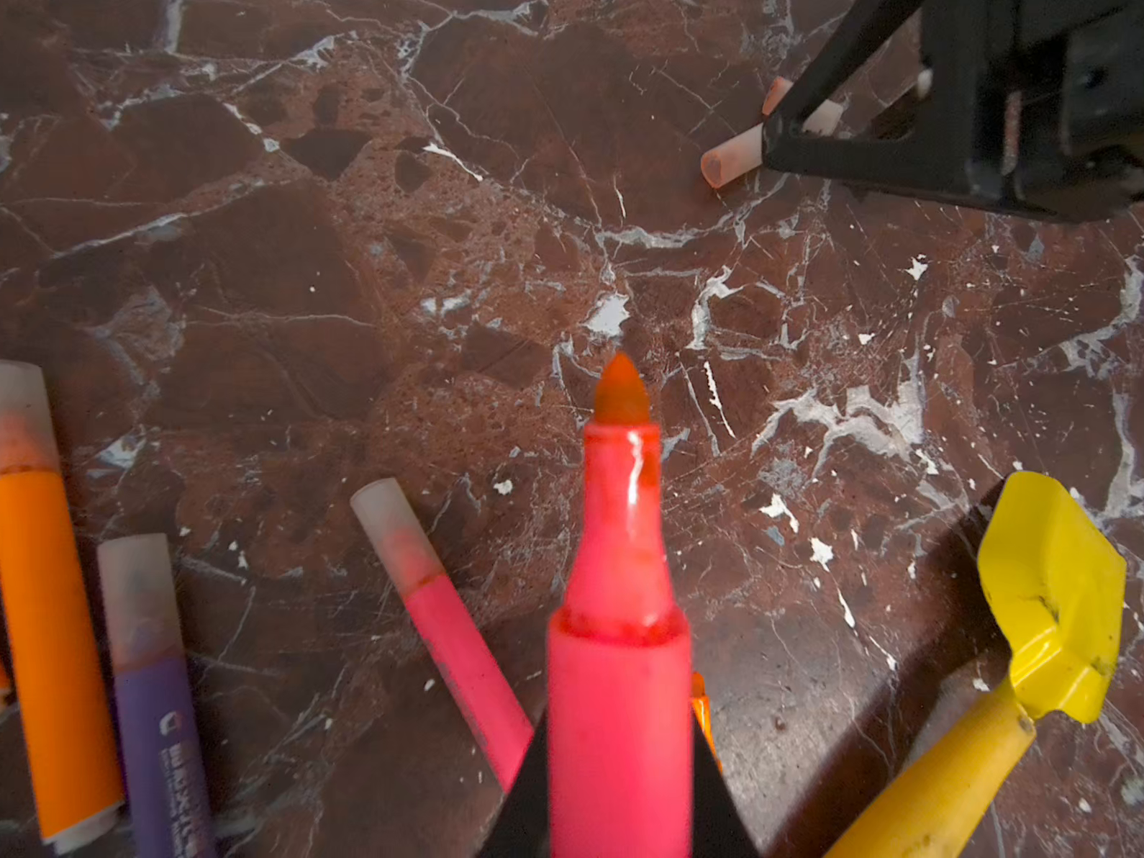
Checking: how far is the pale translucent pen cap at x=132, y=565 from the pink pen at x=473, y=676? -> 10.5 cm.
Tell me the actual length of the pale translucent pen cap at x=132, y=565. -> 3.5 cm.
